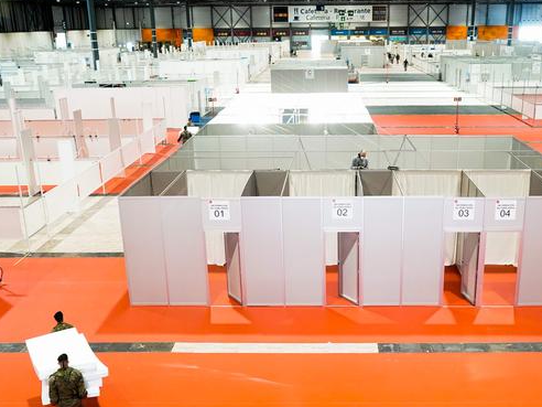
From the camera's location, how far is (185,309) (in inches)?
411

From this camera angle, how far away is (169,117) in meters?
28.2

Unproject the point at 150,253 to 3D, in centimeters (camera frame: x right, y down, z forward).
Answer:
(-223, 92, 1032)

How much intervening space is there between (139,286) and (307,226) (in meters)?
3.37

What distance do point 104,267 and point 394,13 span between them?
235ft

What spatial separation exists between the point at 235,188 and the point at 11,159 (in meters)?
12.2

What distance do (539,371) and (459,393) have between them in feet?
4.64

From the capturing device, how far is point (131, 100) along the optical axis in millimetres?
26866

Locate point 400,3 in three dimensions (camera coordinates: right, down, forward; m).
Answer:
(16.02, -24.69, 69.98)

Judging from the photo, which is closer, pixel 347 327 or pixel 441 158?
pixel 347 327

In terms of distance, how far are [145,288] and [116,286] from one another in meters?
1.30

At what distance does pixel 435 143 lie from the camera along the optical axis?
14812 mm

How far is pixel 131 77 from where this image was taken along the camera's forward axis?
1451 inches

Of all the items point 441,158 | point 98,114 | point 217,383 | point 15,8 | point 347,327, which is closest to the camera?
point 217,383

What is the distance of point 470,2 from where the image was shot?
68.1 metres

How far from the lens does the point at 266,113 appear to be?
2122cm

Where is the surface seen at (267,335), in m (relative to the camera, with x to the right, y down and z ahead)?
(-0.07, 2.24, 9.49)

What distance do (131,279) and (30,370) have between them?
2.44m

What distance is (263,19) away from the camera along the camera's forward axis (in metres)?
76.5

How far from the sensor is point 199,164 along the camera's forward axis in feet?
48.9

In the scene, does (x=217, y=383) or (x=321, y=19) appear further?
(x=321, y=19)

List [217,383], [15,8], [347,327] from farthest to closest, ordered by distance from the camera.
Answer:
1. [15,8]
2. [347,327]
3. [217,383]

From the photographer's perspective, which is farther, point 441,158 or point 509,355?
point 441,158
